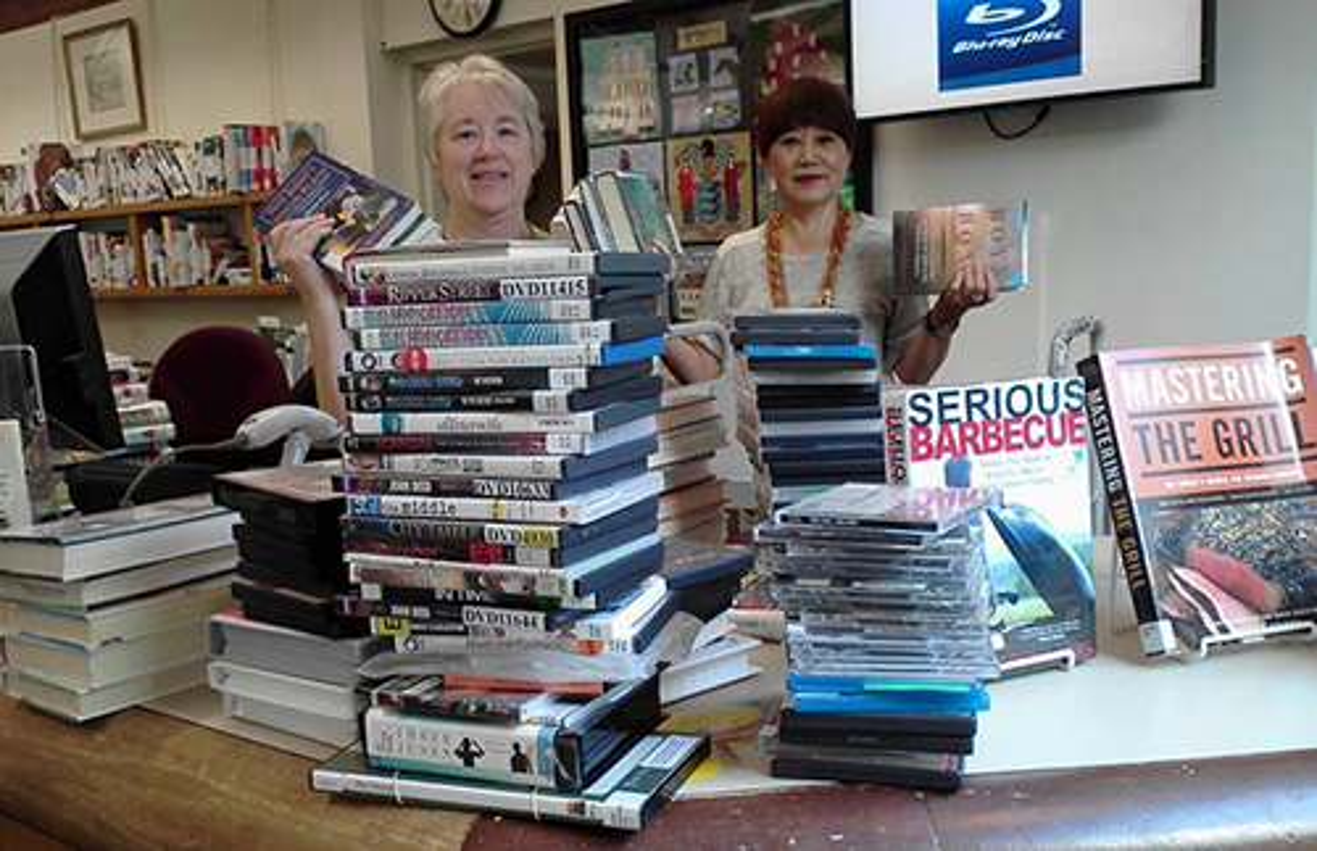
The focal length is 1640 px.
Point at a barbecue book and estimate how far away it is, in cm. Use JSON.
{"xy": [1031, 499], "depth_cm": 150.4}
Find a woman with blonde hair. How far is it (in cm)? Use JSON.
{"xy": [464, 175], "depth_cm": 200.7}
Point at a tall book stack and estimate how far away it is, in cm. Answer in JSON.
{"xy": [504, 512], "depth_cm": 131.0}
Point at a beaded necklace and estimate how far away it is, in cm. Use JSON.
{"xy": [831, 259], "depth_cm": 241.9}
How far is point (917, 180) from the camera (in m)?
3.205
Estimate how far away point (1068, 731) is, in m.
1.367
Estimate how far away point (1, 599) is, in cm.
157.4
